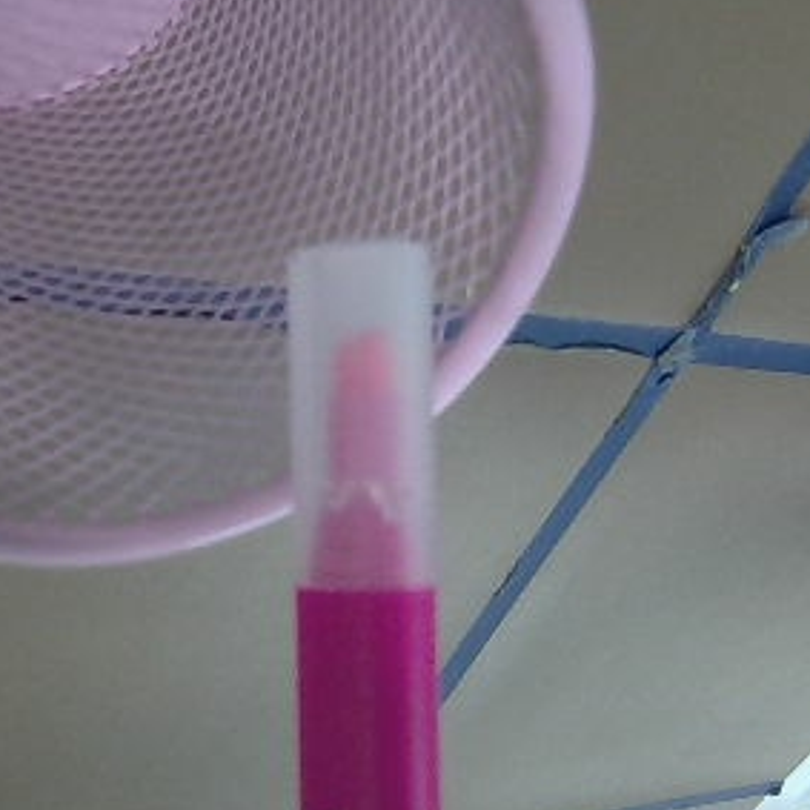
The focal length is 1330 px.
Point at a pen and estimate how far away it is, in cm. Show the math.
Pixel: (367, 648)
Endpoints: (298, 719), (438, 716)
Size in pixels = √((438 - 298)² + (719 - 716)²) = 140 px
Physical size ≈ 1.4 cm
Depth = focal length × physical size / size in pixels = 1330 × 1.4 / 140 = 13.3 cm
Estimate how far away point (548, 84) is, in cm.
13.3
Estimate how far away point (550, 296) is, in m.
0.304
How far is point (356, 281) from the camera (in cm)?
13.8
